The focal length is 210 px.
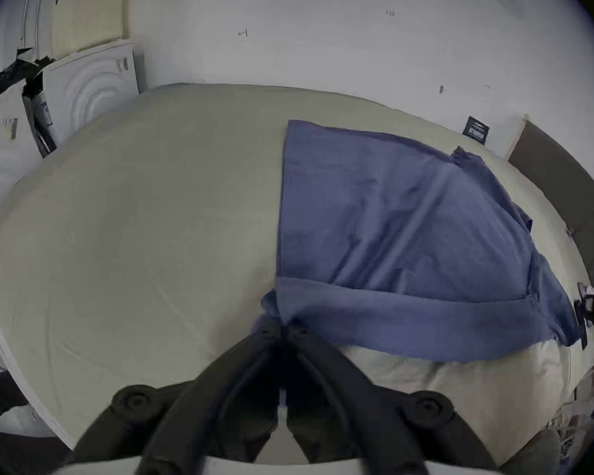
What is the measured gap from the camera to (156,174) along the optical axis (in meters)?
0.251

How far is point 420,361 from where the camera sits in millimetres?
140

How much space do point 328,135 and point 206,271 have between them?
1.055 feet

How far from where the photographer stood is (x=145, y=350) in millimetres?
119

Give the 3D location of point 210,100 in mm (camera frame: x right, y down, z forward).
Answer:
(-269, -434, 524)

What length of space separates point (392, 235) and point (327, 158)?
0.160 metres

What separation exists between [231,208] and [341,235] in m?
0.122

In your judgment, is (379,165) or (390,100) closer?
(379,165)

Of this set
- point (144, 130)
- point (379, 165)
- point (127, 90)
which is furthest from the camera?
point (127, 90)

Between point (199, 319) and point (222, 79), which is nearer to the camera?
point (199, 319)

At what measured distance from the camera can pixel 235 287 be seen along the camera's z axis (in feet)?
0.547

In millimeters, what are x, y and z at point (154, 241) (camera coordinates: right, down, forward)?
(-147, 5, 182)

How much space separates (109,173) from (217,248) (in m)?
0.277

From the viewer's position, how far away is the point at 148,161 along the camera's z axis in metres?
0.271

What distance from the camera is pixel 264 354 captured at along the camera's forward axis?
7.7 centimetres

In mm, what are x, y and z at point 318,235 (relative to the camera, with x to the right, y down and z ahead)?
(21, -2, 206)

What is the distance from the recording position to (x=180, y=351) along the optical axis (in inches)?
4.93

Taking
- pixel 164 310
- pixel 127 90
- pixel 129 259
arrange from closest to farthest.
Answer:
pixel 164 310
pixel 129 259
pixel 127 90

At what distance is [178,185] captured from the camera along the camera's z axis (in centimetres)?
23.9

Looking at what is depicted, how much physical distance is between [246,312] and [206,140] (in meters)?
0.316

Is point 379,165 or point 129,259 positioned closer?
point 129,259

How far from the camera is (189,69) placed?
74.6 centimetres

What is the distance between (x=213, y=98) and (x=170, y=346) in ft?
2.257
